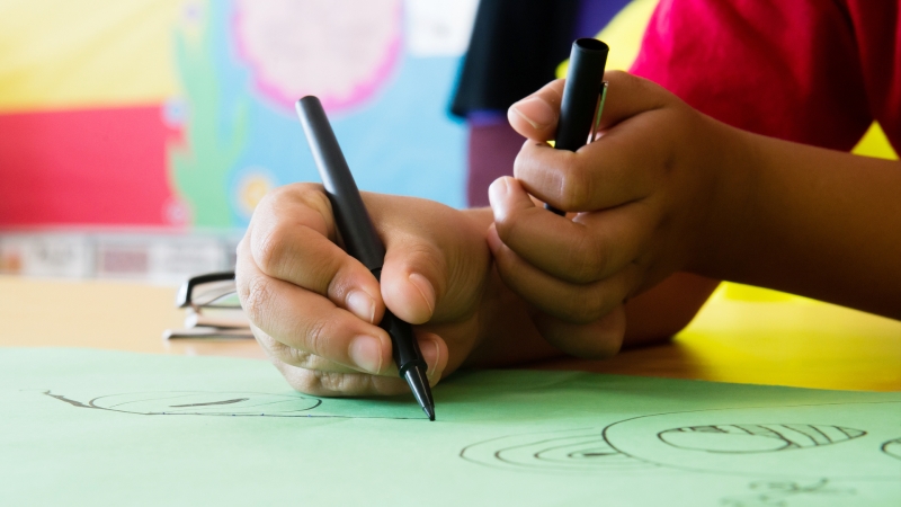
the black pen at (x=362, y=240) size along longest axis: 5 inches
